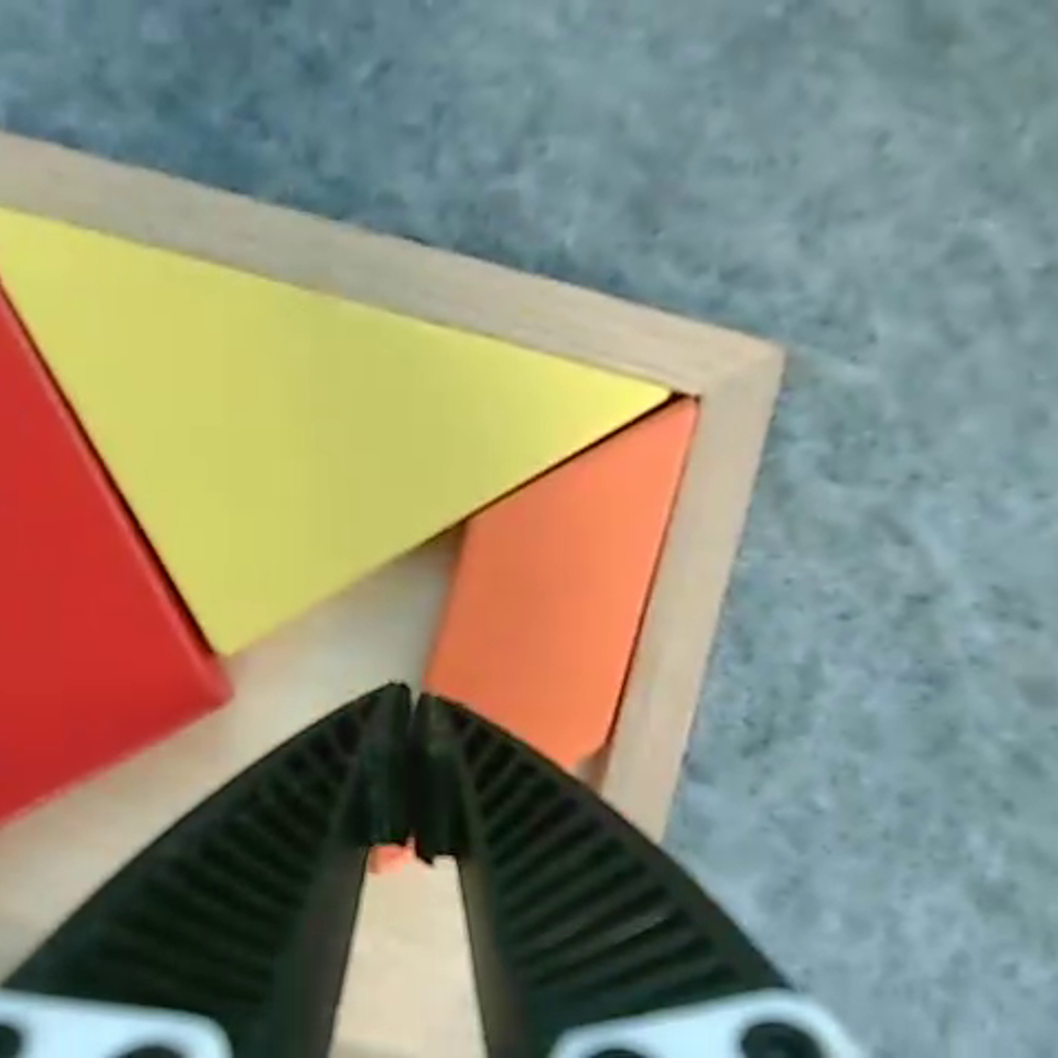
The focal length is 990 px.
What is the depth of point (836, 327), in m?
0.143
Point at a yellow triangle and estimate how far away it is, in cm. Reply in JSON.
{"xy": [287, 435], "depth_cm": 12.8}
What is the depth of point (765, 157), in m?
0.143
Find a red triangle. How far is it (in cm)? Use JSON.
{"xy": [18, 649], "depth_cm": 12.6}
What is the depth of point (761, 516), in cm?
14.1
